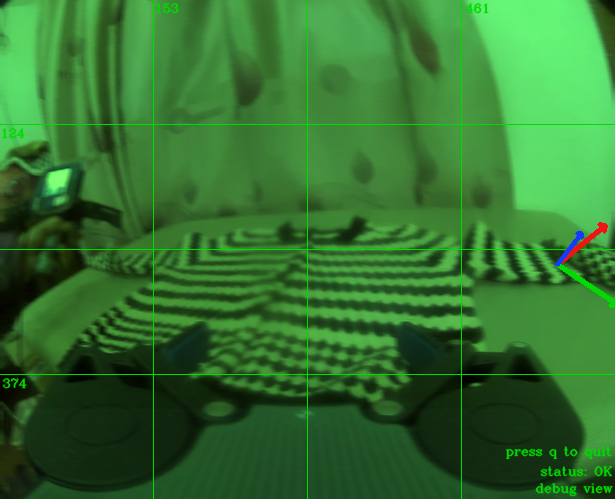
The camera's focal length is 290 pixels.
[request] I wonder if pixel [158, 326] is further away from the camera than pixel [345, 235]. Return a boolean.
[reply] false
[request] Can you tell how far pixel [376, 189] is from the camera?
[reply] about 683 mm
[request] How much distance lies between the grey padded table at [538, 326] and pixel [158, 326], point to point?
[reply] about 439 mm
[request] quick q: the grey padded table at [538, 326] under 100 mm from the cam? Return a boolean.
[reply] false
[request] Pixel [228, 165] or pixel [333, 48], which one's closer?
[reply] pixel [333, 48]
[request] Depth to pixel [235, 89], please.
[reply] about 578 mm
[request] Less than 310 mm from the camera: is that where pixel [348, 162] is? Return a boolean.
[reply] false
